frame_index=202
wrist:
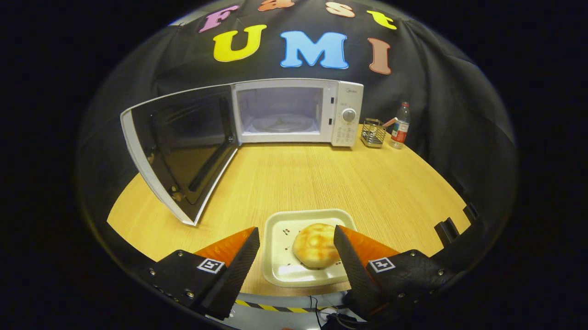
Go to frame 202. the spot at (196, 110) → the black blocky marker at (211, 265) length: 29.4 centimetres
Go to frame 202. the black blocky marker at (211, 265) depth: 6.1 centimetres
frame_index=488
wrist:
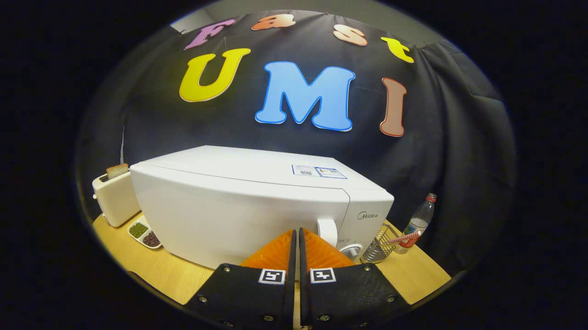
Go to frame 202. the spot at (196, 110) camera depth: 22.0 centimetres
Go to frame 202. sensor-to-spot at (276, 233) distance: 22.9 centimetres
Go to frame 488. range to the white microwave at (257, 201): 14.5 centimetres
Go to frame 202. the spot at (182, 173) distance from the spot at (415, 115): 105.1 centimetres
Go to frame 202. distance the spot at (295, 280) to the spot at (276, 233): 9.8 centimetres
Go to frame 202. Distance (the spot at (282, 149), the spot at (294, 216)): 28.3 centimetres
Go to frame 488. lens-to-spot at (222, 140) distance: 48.3 centimetres
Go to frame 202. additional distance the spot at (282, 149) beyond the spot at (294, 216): 22.2 centimetres
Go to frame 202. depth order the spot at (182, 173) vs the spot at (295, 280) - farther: the spot at (182, 173)
